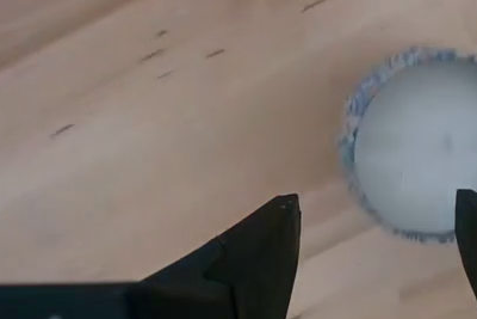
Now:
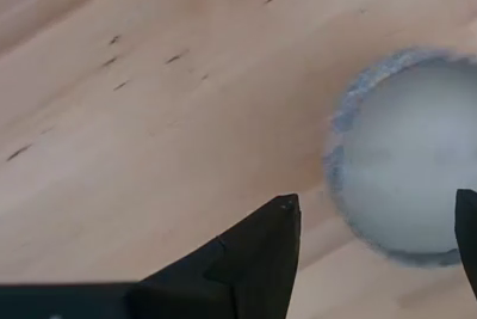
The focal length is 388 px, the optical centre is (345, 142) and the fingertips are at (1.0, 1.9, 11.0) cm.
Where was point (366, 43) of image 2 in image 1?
[385, 53]
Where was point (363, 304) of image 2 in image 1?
[364, 294]
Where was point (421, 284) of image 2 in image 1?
[424, 276]
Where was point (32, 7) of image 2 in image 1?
[90, 0]
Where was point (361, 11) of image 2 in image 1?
[382, 27]
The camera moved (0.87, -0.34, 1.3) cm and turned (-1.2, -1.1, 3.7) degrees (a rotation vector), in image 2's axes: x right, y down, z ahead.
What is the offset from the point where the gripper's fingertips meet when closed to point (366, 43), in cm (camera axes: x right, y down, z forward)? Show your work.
In image 1: (385, 53)
Lens distortion: small
Corrected for the turn = (385, 53) rotated by (1.2, 1.1, -3.7) degrees = (387, 42)
Parallax in x = 387 - 366 = 21 px
Pixels from centre = 387 - 345 = 42 px
Depth = (focal length * move right - pixels from centre * move ahead) / parallax = (388 * 0.87 - 42 * 1.3) / 21 = (337.56 - 54.6) / 21 = 282.96 / 21 = 13.5 cm
Right of the camera = (x - centre x) * depth / focal length = (366 - 345) * 13.5 / 388 = 0.7 cm
Down from the camera = (y - centre y) * depth / focal length = (43 - 142) * 13.5 / 388 = -3.4 cm
From the fingertips = (right, down, depth) - fingertips = (0.7, -3.4, 13.5) - (1.0, 1.9, 11.0) = (-0.3, -5.3, 2.5) cm
Between the fingers? no
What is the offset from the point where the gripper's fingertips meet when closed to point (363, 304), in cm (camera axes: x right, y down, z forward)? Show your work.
In image 1: (364, 294)
Lens distortion: small
Corrected for the turn = (364, 294) rotated by (1.2, 1.1, -3.7) degrees = (381, 283)
Parallax in y = 283 - 304 = -21 px
Pixels from centre = 283 - 142 = 141 px
Depth = (focal length * move down - pixels from centre * move ahead) / parallax = (388 * (-0.34) - 141 * 1.3) / (-21) = (-131.92 - 183.3) / (-21) = -315.22 / (-21) = 15.0 cm
Right of the camera = (x - centre x) * depth / focal length = (363 - 345) * 15.0 / 388 = 0.7 cm
Down from the camera = (y - centre y) * depth / focal length = (304 - 142) * 15.0 / 388 = 6.3 cm
From the fingertips = (right, down, depth) - fingertips = (0.7, 6.3, 15.0) - (1.0, 1.9, 11.0) = (-0.3, 4.4, 4.0) cm
Between the fingers? no
